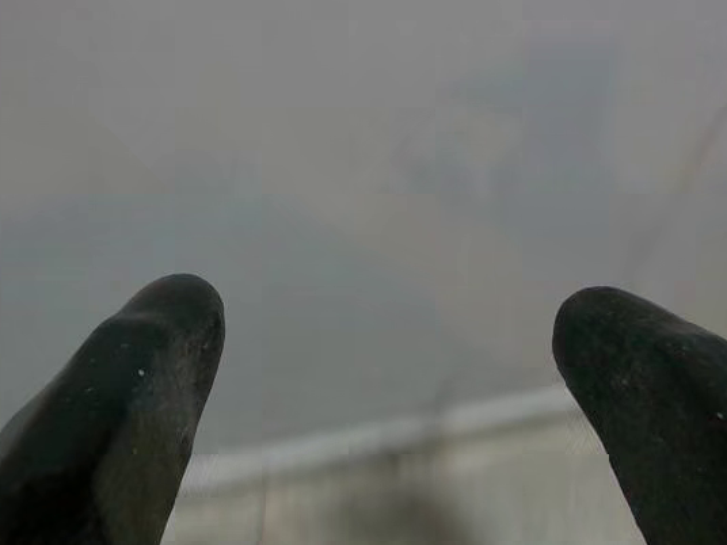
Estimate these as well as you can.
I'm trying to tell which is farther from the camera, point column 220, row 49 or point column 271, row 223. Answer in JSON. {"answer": "point column 271, row 223"}
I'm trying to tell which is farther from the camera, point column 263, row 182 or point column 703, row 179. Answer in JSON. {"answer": "point column 703, row 179"}
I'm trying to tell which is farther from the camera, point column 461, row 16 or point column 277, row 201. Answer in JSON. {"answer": "point column 277, row 201"}
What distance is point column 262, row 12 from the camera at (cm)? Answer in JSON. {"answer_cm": 23.5}
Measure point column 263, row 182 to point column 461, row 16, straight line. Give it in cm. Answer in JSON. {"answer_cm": 13.8}
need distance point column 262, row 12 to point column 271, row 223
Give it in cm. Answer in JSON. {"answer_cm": 13.5}
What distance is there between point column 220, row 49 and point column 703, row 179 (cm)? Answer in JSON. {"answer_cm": 34.7}
